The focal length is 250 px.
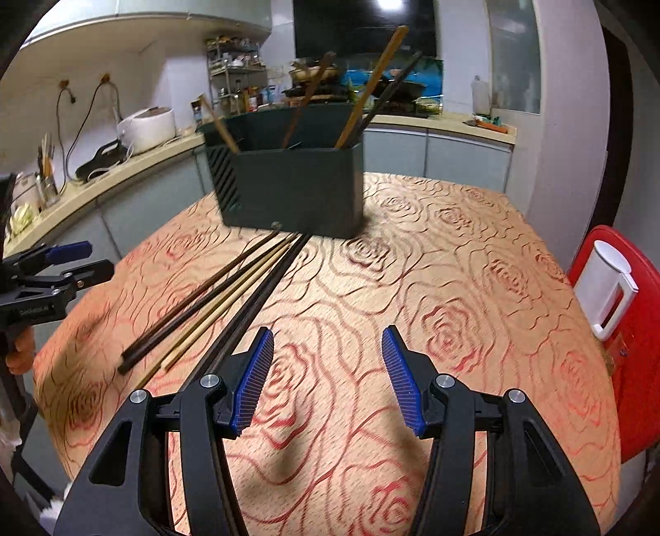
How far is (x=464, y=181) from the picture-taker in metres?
0.949

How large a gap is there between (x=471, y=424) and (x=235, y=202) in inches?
14.19

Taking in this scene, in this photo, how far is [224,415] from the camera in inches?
2.54

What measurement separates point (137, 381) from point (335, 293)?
0.672 feet

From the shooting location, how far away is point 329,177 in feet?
0.885

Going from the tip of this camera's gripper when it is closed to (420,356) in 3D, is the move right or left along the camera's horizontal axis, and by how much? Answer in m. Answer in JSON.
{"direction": "right", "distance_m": 0.036}

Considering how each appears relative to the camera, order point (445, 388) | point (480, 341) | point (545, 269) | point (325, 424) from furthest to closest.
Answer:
point (545, 269)
point (480, 341)
point (325, 424)
point (445, 388)

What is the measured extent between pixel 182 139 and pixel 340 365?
3.839 ft

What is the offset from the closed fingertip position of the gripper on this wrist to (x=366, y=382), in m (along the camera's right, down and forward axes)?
(0.026, 0.043, 0.037)

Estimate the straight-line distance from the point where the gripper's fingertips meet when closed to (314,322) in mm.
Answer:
86

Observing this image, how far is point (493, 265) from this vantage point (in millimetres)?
260

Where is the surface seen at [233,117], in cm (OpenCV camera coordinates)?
(-12.2, -19.7, 26.9)

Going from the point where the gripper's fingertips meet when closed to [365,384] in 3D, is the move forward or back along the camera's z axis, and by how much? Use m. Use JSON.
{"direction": "forward", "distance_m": 0.036}

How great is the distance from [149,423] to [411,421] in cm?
8.4

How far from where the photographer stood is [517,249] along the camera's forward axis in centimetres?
28.6

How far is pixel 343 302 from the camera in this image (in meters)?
0.231

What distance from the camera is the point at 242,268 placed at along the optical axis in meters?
0.272

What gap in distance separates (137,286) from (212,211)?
0.212 m

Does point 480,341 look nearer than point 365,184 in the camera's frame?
Yes

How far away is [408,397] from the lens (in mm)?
77

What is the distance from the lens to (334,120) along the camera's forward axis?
26.4 cm

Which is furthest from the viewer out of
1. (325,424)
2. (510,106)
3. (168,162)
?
(510,106)

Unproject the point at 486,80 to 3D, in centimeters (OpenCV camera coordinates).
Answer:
(93.2, -111.8, 94.5)

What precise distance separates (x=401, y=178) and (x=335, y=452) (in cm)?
50.4

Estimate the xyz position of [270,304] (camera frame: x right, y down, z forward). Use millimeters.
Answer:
(-54, 32, 233)

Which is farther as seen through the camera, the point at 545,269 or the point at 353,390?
the point at 545,269

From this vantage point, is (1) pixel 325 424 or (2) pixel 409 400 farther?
(1) pixel 325 424
